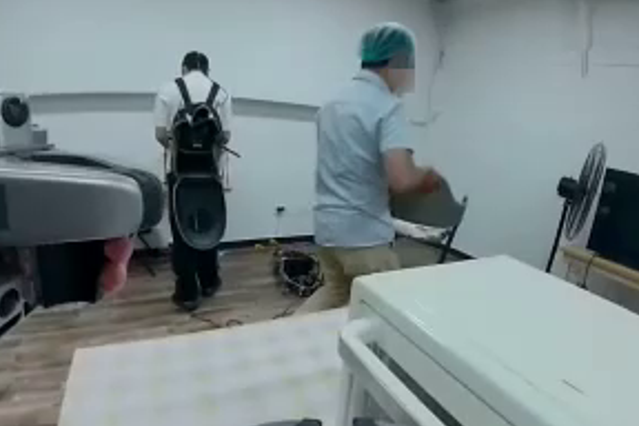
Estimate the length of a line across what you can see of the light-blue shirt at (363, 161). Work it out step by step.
Real size ≈ 64.5 cm
Opposite edges: (360, 248), (367, 73)
Apparent size = √((367 - 360)² + (248 - 73)²) = 175 px
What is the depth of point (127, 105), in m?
2.36
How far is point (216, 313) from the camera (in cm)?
216.9
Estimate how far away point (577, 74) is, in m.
2.31
